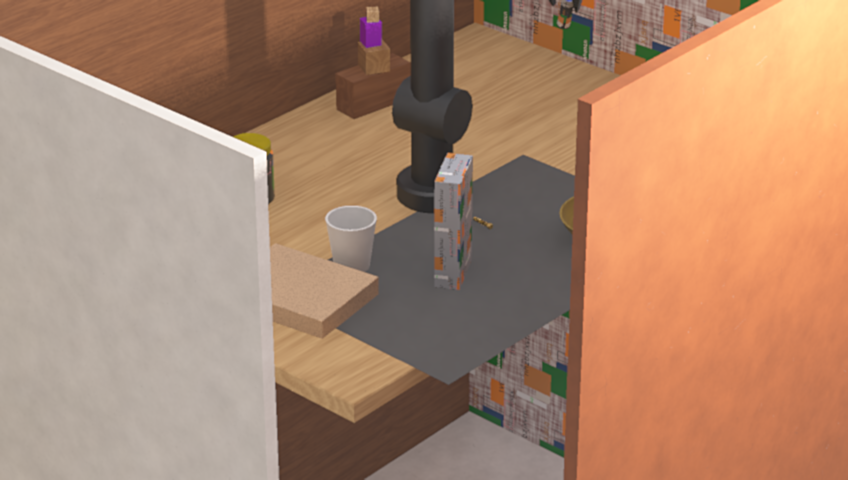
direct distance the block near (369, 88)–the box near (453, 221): 1.9 feet
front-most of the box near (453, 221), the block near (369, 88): the box
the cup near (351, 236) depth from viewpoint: 10.5 feet
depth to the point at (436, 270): 10.5 feet
